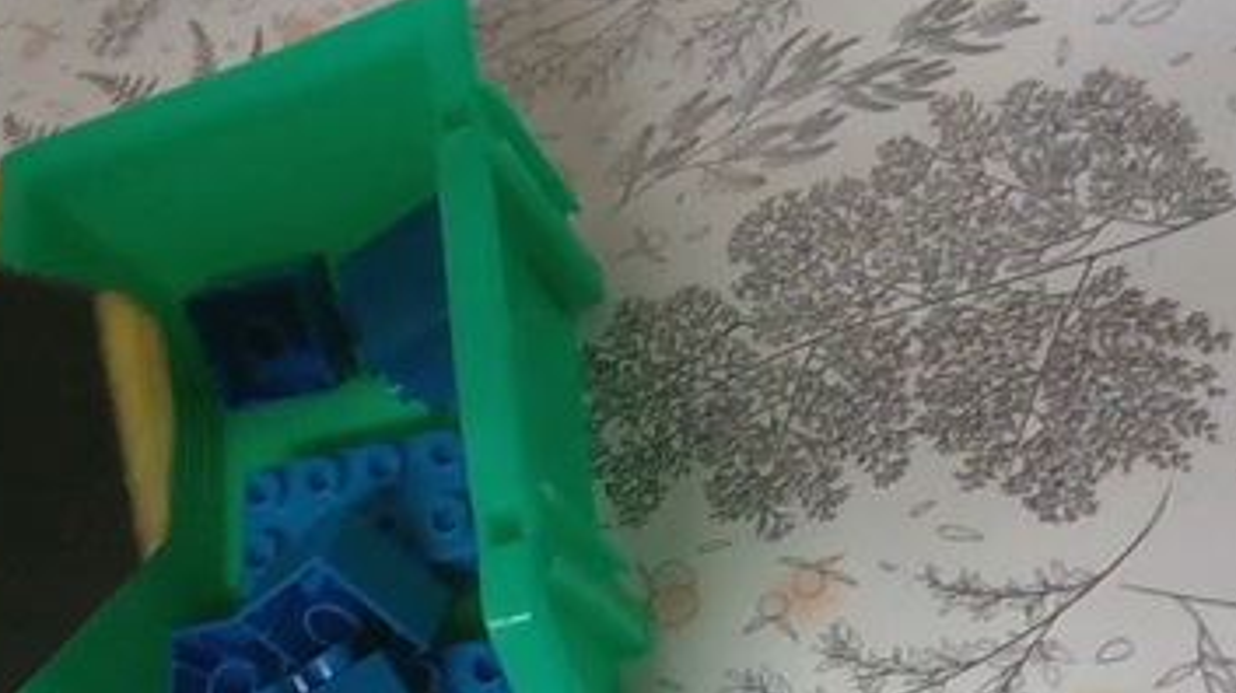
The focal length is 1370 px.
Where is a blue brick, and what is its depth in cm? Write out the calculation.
Location: (271, 334)
Opposite edges: (253, 279), (292, 396)
Apparent size = √((292 − 253)² + (396 − 279)²) = 123 px
Physical size ≈ 3.0 cm
Distance = focal length × physical size / apparent size = 1370 × 3.0 / 123 = 33.4 cm
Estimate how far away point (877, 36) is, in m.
0.332
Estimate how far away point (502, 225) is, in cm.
26.6
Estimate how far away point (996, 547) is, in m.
0.282
